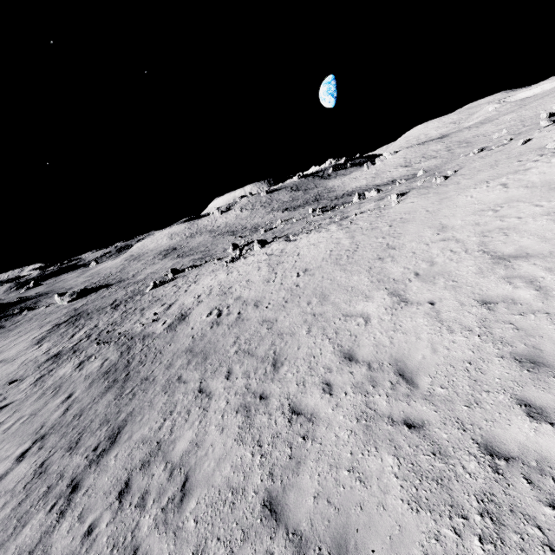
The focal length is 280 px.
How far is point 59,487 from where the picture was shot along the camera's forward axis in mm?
8117

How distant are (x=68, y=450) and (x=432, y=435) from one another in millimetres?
11476

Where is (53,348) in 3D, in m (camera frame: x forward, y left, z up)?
(27.27, 22.03, -6.94)

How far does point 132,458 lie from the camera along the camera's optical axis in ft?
26.6

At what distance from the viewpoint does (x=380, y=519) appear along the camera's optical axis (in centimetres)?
445

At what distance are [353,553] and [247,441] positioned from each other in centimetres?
333

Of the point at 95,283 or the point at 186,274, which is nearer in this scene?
the point at 186,274

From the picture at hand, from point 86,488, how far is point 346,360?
318 inches

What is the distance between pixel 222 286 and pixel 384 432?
17918 millimetres

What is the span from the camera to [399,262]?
1160 cm

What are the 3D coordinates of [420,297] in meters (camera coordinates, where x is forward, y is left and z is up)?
(8.98, -4.62, -0.63)

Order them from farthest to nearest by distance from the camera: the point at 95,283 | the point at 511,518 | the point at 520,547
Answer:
the point at 95,283, the point at 511,518, the point at 520,547

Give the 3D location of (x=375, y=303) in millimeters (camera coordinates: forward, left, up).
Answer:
(9930, -3491, -915)

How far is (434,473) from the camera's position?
4.68m

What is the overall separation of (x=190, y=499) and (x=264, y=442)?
1960mm

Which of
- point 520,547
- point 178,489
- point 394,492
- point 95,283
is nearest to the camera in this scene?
point 520,547

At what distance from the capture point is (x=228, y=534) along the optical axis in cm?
518

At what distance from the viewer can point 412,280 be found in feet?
32.8

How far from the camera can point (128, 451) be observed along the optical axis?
843cm

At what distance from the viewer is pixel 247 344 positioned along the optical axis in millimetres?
11477

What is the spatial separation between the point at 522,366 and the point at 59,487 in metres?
12.4

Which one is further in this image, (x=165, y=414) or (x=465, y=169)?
(x=465, y=169)

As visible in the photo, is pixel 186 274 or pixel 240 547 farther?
pixel 186 274
